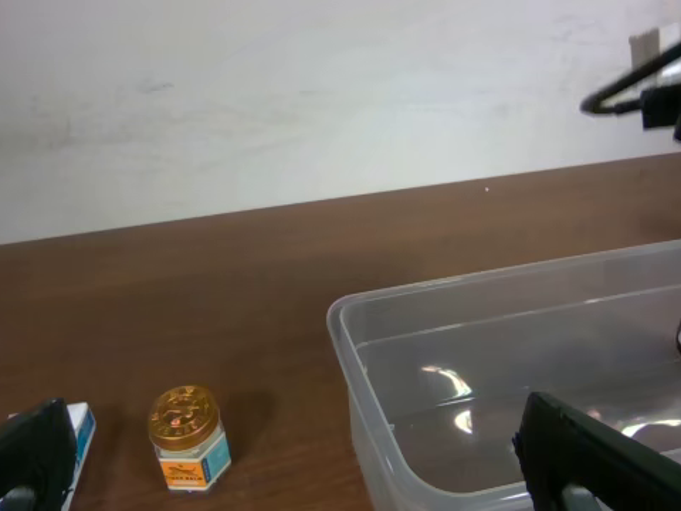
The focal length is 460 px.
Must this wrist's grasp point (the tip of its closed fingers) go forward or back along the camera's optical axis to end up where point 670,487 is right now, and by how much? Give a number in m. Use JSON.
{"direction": "back", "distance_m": 0.032}

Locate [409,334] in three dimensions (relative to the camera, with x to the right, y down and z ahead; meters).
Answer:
(0.040, 0.047, 0.278)

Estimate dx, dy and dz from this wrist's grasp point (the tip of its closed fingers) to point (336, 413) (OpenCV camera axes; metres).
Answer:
(0.006, 0.073, 0.219)

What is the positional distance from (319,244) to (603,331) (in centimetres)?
29.4

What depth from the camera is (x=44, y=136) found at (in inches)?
20.10

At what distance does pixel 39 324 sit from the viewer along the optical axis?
15.89 inches

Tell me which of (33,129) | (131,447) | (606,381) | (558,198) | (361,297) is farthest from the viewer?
(558,198)

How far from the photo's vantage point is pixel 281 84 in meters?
0.56

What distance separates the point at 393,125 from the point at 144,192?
1.109 ft

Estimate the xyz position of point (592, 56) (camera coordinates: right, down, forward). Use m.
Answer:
(0.341, -0.271, 0.652)

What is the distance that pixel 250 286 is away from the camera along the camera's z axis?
0.46 meters

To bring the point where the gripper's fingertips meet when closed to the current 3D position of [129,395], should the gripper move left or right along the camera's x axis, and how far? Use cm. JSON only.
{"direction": "left", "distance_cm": 14.7}

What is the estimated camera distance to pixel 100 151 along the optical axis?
1.754 feet

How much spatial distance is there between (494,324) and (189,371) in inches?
8.86

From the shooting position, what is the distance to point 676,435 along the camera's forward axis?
0.976 feet

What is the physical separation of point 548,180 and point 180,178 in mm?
508

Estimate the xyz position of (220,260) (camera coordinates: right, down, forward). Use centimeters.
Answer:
(-13.3, 0.5, 50.0)

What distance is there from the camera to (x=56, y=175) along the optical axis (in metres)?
0.53

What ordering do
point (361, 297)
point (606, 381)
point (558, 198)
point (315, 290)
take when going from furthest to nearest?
1. point (558, 198)
2. point (315, 290)
3. point (606, 381)
4. point (361, 297)

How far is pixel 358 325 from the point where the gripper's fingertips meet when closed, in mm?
169

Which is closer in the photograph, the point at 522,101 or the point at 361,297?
the point at 361,297

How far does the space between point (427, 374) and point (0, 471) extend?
0.26 m

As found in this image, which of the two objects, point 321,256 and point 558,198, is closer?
point 321,256

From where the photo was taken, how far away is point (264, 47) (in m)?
0.54

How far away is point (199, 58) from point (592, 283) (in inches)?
18.09

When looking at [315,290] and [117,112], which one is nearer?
[315,290]

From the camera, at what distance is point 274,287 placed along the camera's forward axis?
1.484 ft
